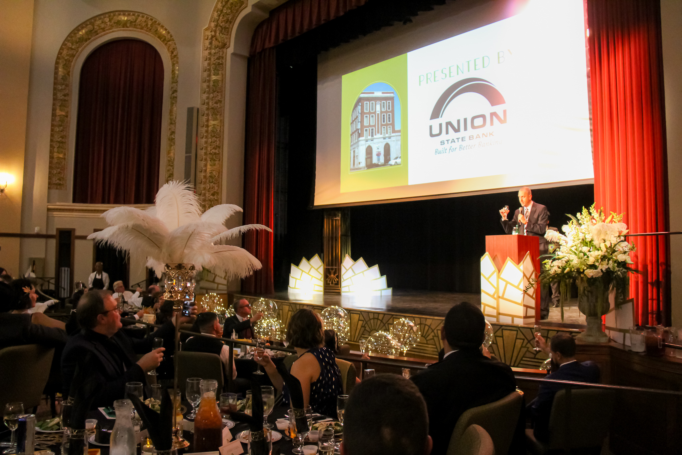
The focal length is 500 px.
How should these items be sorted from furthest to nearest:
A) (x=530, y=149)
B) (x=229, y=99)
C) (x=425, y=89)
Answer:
(x=229, y=99), (x=425, y=89), (x=530, y=149)

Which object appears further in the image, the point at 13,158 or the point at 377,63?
the point at 13,158

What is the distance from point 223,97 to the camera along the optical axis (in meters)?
9.67

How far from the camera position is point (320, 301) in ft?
24.6

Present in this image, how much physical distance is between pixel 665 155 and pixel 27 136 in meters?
11.2

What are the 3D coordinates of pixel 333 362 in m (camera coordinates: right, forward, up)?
(-0.04, 2.54, -0.68)

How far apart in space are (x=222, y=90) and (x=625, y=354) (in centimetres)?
818

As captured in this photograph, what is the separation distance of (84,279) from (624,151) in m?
10.0

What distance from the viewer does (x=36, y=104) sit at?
1054 cm

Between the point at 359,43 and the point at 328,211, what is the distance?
10.3 ft

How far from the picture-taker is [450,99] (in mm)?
7047

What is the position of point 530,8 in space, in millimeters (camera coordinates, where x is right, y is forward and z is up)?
(2360, 6242, 2723)

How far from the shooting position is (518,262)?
5.16 metres

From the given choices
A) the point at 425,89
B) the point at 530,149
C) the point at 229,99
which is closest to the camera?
the point at 530,149

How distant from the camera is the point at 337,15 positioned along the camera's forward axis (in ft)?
26.2

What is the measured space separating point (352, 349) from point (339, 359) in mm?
3998

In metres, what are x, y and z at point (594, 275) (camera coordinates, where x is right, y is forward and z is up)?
(2.11, 4.17, -0.40)

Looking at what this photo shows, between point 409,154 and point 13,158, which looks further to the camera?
point 13,158

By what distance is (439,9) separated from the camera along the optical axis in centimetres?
743

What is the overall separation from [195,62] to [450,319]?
9500 millimetres

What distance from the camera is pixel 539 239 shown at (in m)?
5.84

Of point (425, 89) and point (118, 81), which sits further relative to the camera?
point (118, 81)

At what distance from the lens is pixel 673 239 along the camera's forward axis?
450 cm
